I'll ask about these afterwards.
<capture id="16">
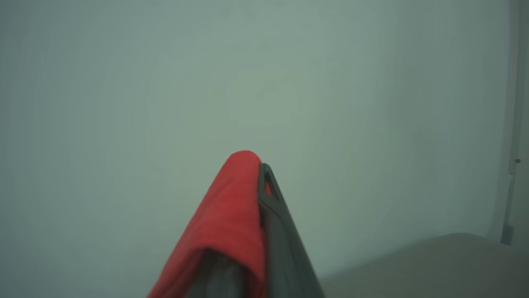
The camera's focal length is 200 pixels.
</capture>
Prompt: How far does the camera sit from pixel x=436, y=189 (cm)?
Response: 67.6

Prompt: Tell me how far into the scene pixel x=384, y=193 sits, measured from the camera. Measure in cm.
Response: 59.8

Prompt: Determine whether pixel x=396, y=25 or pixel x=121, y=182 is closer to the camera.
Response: pixel x=121, y=182

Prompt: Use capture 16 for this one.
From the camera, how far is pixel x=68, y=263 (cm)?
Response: 38.6

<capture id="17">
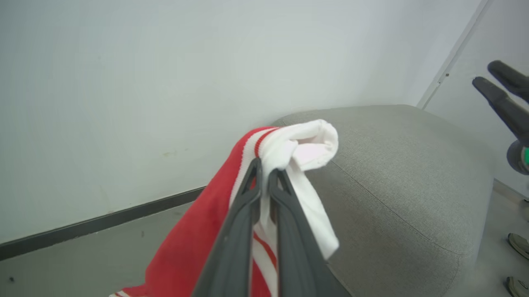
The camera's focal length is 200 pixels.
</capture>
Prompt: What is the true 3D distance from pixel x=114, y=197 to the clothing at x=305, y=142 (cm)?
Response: 57.5

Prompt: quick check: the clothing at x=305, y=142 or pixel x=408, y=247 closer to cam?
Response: clothing at x=305, y=142

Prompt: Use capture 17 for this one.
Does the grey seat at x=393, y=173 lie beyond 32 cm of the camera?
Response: Yes.

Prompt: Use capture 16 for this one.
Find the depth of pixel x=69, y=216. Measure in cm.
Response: 37.0

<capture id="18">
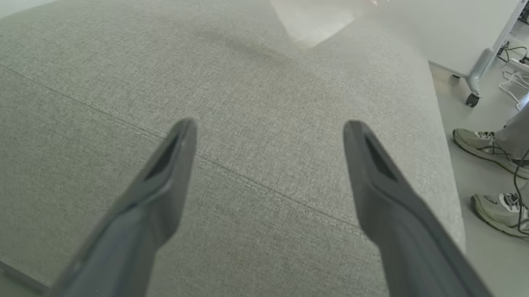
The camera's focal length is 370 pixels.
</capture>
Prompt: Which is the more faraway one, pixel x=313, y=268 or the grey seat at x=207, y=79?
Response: grey seat at x=207, y=79

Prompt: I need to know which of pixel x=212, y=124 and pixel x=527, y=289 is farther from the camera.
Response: pixel x=527, y=289

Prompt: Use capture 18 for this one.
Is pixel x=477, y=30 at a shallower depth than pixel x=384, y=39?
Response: No.

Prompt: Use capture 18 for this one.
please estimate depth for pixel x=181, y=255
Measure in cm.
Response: 32.4

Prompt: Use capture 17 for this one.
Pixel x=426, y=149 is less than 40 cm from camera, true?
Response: No.

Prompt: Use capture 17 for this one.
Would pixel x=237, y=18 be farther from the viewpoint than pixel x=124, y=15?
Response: Yes.

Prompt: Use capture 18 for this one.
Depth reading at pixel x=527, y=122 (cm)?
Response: 109.0

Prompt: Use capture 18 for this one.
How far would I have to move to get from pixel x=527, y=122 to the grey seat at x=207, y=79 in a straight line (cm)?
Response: 114.0

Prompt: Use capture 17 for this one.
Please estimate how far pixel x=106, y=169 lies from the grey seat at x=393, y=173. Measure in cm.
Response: 65.7

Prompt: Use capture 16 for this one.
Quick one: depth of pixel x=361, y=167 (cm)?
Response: 54.8

